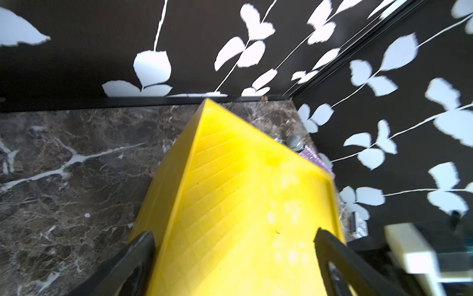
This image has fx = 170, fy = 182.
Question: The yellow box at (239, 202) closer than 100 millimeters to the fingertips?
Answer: yes

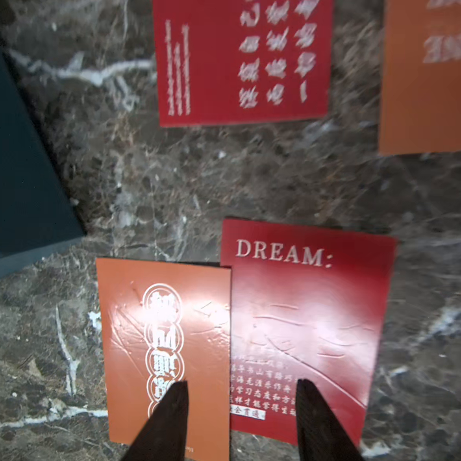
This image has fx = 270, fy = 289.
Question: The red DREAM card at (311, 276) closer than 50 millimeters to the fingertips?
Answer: no

